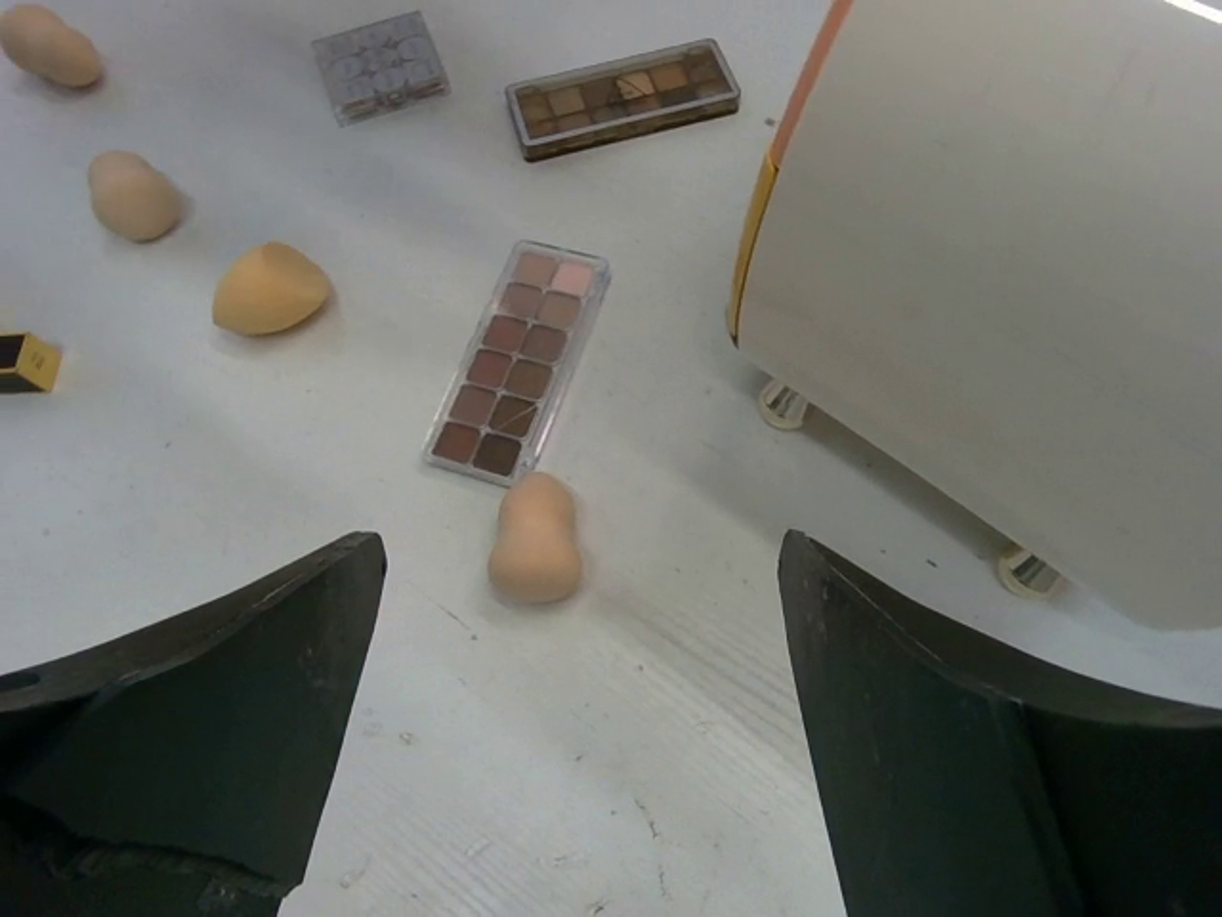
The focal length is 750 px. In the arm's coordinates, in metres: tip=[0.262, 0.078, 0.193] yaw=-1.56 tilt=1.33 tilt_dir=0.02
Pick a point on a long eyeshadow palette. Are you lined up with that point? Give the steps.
Long eyeshadow palette: pixel (499, 409)
Where the gripper would land if lowered straight down: (608, 694)
Gap right in the picture ≈ -0.054 m
Gap up in the picture ≈ 0.131 m
Picture right, in the arm's axes = (cos(yaw), sin(yaw)) = (cos(-1.56), sin(-1.56)) = (0.011, -1.000)
Picture up, in the arm's axes = (-sin(yaw), cos(yaw)) = (1.000, 0.011)
Move = gap right × picture right + gap up × picture up = -0.054 × (0.011, -1.000) + 0.131 × (1.000, 0.011) = (0.130, 0.055) m
New position = tip + move = (0.262, 0.078) + (0.130, 0.055) = (0.392, 0.133) m
Length of the move = √(0.130² + 0.055²) = 0.141 m
Lined up (within 0.02 m)? 0.141 ≥ 0.02, so no
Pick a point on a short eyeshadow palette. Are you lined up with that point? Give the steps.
Short eyeshadow palette: pixel (379, 67)
Where the gripper would land if lowered straight down: (608, 694)
Gap right in the picture ≈ -0.141 m
Gap up in the picture ≈ 0.359 m
Picture right, in the arm's axes = (cos(yaw), sin(yaw)) = (cos(-1.56), sin(-1.56)) = (0.011, -1.000)
Picture up, in the arm's axes = (-sin(yaw), cos(yaw)) = (1.000, 0.011)
Move = gap right × picture right + gap up × picture up = -0.141 × (0.011, -1.000) + 0.359 × (1.000, 0.011) = (0.357, 0.145) m
New position = tip + move = (0.262, 0.078) + (0.357, 0.145) = (0.619, 0.223) m
Length of the move = √(0.357² + 0.145²) = 0.385 m
Lined up (within 0.02 m)? 0.385 ≥ 0.02, so no
